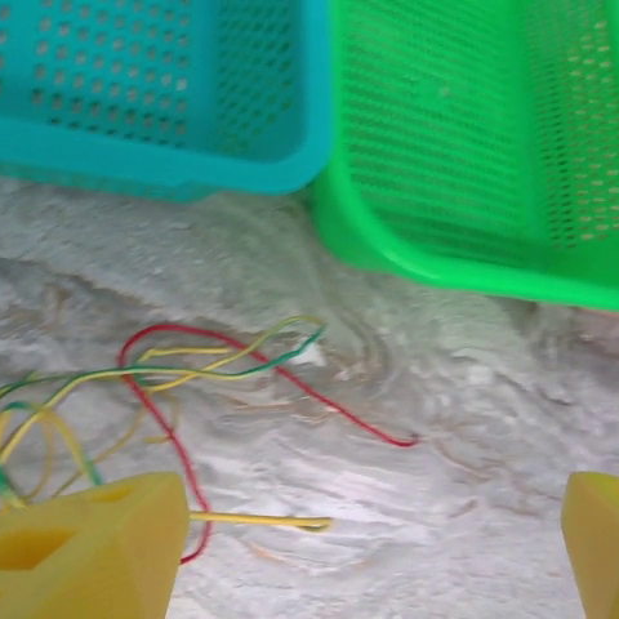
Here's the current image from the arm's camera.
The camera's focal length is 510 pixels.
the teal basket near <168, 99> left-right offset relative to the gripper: Left: 122mm
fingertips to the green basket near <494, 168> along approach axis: 356mm
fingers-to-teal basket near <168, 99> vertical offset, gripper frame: Up: 56mm
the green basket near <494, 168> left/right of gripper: Right
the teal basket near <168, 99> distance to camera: 296mm
